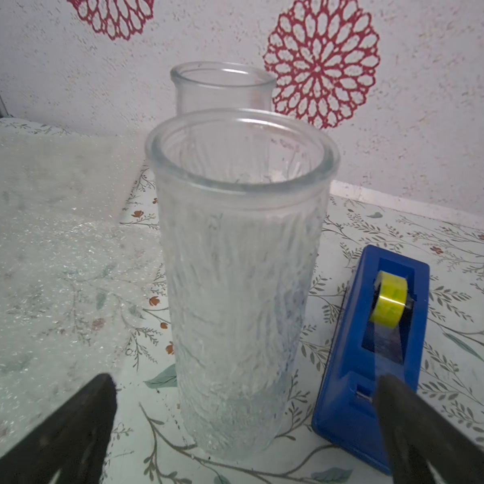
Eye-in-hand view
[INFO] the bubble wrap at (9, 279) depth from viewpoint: 295 mm
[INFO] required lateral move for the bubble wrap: left
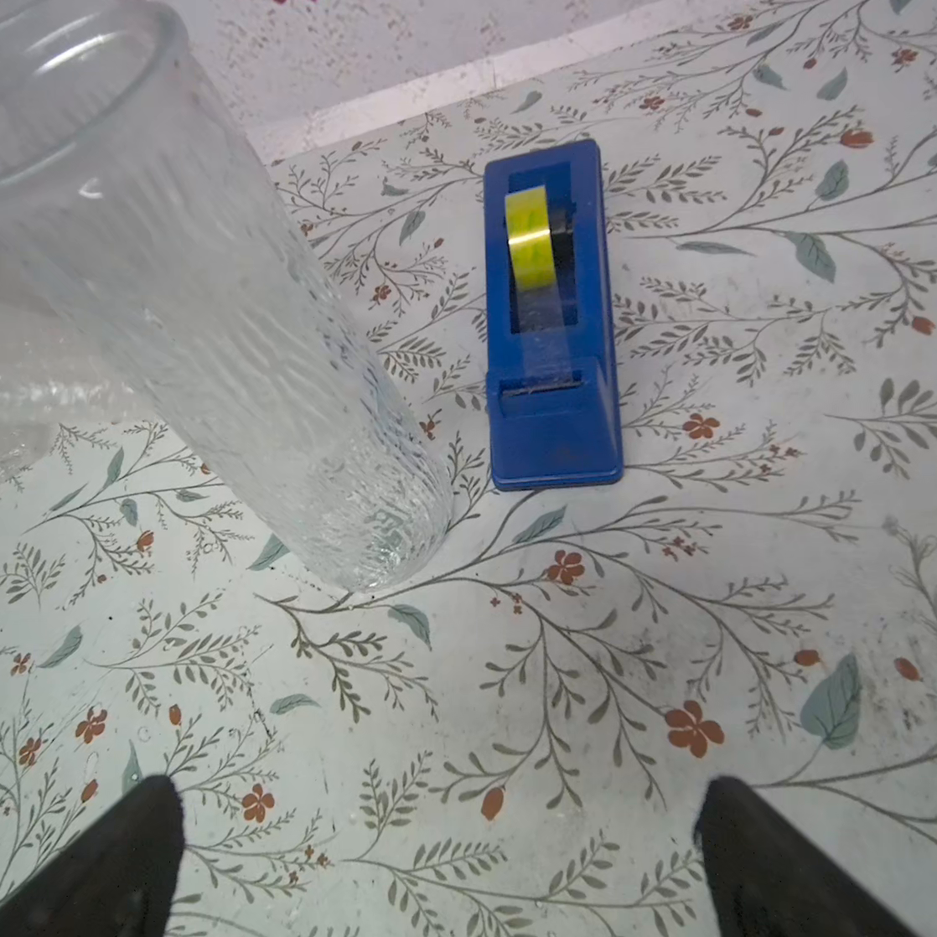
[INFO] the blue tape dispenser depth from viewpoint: 223 mm
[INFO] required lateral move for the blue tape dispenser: right
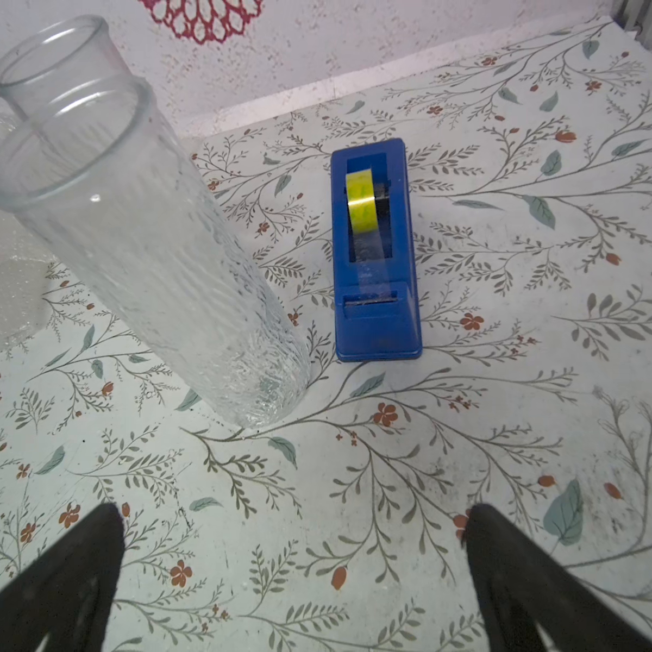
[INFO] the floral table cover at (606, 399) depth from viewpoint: 219 mm
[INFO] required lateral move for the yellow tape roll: right
